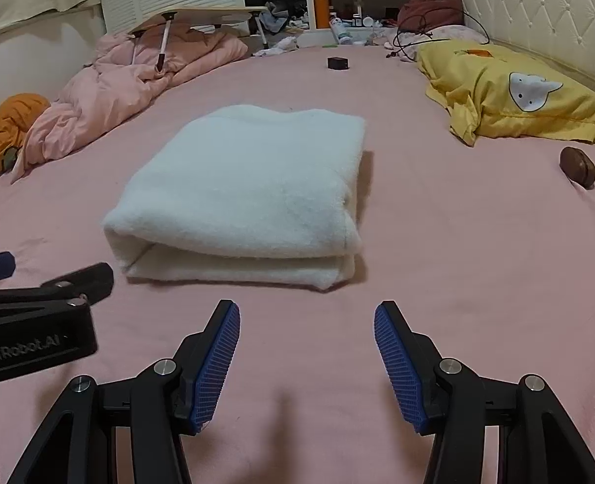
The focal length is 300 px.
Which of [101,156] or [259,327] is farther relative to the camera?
[101,156]

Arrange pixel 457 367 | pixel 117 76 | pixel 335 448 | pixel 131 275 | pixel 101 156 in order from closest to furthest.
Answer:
pixel 457 367, pixel 335 448, pixel 131 275, pixel 101 156, pixel 117 76

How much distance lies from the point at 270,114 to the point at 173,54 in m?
0.899

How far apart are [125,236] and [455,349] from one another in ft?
0.902

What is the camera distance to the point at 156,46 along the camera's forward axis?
96.1 cm

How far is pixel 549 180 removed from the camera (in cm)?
29.1

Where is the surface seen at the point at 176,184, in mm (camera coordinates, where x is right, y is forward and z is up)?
(-102, 240, 48)

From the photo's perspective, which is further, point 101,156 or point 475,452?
point 101,156

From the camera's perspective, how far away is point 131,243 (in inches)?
9.60

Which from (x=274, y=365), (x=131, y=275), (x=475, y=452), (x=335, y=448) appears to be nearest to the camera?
(x=475, y=452)

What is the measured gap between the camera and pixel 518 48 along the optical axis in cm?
60.8

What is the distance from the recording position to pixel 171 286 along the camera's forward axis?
0.822ft

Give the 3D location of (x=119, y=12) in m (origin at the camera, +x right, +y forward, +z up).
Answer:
(-1.080, 1.178, 1.357)

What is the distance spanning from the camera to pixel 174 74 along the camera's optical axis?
3.178 ft

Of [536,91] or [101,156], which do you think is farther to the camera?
[101,156]

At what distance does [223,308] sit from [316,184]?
5.41 inches

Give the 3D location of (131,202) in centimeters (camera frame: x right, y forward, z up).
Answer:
(-14.2, 23.0, 3.3)

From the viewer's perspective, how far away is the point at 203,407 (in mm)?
72

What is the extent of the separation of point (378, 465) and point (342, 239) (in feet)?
0.489

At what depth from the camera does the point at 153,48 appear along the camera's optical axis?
0.959 m

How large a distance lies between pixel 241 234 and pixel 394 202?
0.166 meters

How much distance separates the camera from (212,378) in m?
0.084

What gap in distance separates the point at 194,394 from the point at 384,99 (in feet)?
2.048
